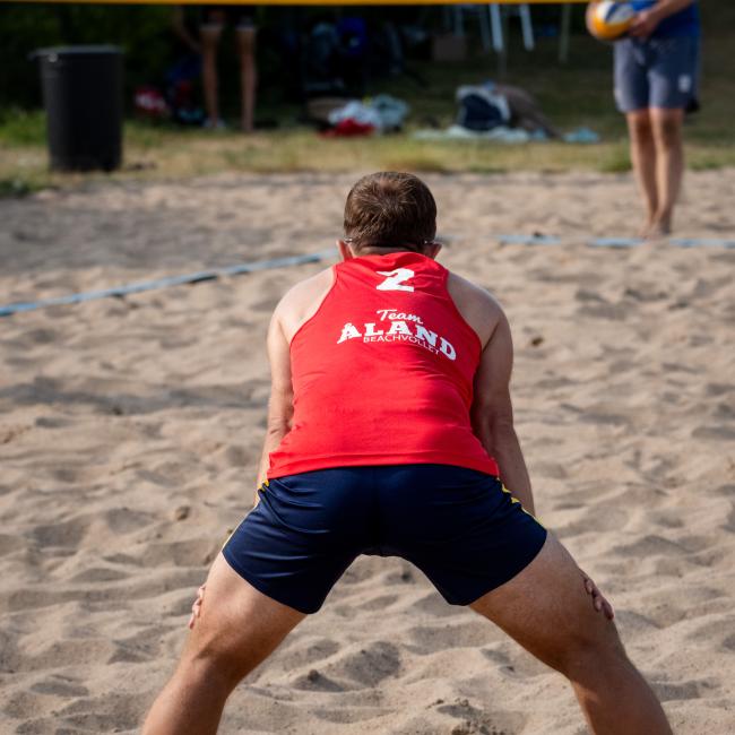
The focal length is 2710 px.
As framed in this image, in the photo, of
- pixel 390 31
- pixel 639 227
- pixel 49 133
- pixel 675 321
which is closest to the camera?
pixel 675 321

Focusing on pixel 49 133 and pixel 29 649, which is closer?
pixel 29 649

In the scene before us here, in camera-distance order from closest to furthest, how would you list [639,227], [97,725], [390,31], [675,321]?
1. [97,725]
2. [675,321]
3. [639,227]
4. [390,31]

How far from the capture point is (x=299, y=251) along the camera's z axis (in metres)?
15.8

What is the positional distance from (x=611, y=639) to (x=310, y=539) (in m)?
0.55

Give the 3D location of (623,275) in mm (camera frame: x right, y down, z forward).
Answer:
(1300, -468, 13781)

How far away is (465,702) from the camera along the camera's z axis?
589 centimetres

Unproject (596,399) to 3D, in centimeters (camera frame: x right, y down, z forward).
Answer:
(85, 12, 1010)

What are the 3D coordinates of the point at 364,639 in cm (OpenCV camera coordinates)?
(-1, 66, 662)

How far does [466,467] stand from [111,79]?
57.4 ft

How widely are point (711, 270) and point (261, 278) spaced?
7.67ft

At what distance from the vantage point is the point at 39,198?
64.3ft

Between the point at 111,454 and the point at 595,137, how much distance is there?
1686cm

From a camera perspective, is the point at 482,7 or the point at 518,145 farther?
the point at 482,7

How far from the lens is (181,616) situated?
693 centimetres

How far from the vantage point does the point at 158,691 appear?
6.10m

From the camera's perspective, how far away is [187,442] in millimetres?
9406

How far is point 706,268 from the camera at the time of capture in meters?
14.0

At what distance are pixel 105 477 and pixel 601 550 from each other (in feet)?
6.43

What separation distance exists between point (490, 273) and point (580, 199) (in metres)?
4.77

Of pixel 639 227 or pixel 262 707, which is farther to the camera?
pixel 639 227

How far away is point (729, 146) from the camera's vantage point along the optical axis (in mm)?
24687

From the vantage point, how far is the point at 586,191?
19.5 m
